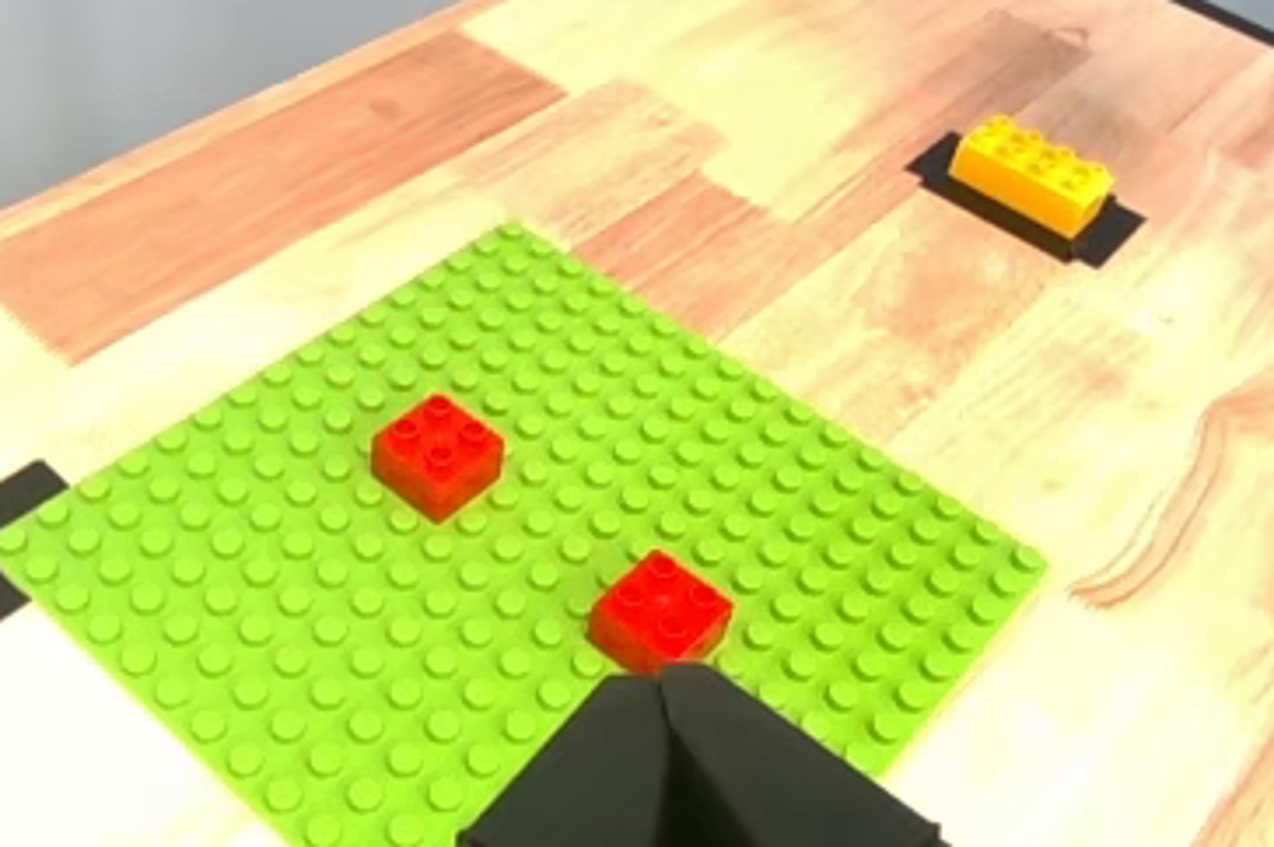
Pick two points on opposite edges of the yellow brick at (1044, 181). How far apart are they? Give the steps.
True size: about 6.8 cm
Endpoints: (962, 137), (1098, 210)
Size in the image = sqrt((1098 - 962)^2 + (210 - 137)^2) = 154 px
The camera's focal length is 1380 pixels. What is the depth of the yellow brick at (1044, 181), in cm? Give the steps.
Depth = focal length * true size / size in the image = 1380 * 6.8 / 154 = 60.9 cm
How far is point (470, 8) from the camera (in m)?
0.70
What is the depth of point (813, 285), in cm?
57.5
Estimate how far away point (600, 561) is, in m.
0.46
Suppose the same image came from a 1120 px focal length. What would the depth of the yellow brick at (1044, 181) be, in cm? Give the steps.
Depth = focal length * true size / size in the image = 1120 * 6.8 / 154 = 49.5 cm
